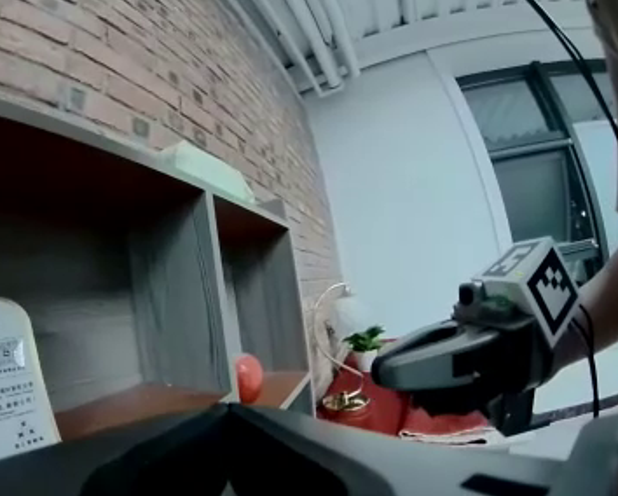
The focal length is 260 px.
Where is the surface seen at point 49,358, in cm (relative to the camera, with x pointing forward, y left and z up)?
(15.1, 23.2, -10.2)

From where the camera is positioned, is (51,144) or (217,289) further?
(217,289)

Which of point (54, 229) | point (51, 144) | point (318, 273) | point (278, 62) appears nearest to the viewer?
point (51, 144)

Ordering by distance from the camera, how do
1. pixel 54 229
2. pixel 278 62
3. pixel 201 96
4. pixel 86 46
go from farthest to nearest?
1. pixel 278 62
2. pixel 201 96
3. pixel 86 46
4. pixel 54 229

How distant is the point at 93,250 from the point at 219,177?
177mm

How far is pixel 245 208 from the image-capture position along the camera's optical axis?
33.5 centimetres

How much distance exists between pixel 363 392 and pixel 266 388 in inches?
26.09

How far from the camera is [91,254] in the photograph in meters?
0.223

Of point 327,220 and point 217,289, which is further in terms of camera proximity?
point 327,220

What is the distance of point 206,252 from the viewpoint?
0.790ft

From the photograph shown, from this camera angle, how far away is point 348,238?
1911mm

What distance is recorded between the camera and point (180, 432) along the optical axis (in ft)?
0.215

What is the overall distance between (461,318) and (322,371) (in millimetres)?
902

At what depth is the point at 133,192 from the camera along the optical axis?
20.6cm

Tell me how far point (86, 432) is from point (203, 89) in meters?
0.709

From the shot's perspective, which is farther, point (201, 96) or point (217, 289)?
point (201, 96)

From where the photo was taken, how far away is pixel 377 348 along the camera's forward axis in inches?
46.09

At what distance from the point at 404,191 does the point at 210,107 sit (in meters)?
1.529

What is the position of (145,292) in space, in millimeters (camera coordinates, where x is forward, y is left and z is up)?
(258, 184, -50)

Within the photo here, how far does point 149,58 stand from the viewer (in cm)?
39.7

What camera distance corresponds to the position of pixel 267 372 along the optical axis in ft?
1.543

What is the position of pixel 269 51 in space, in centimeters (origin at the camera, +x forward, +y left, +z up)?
(145.3, 16.4, 121.2)

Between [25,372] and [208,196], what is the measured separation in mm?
222
